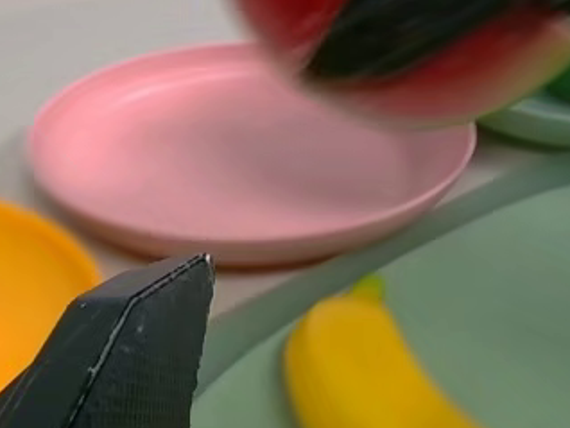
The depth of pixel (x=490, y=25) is 207 mm.
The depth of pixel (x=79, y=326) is 75 mm.
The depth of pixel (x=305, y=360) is 201 mm.
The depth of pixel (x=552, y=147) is 355 mm.
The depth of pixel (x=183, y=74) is 421 mm.
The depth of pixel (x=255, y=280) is 268 mm.
